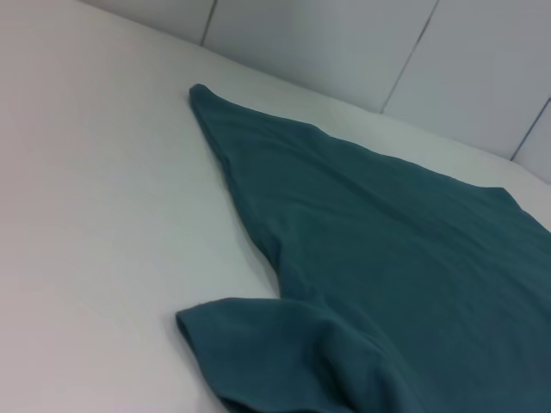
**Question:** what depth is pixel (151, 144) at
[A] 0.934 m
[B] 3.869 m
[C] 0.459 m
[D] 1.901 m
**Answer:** [C] 0.459 m

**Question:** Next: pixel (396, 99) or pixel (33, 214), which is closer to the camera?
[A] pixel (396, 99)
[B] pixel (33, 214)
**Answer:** [B] pixel (33, 214)

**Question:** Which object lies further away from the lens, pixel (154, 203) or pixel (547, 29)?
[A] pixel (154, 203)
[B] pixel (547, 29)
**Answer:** [B] pixel (547, 29)

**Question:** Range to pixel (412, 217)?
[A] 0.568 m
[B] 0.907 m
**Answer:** [A] 0.568 m

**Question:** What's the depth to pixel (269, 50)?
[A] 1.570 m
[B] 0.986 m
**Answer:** [B] 0.986 m

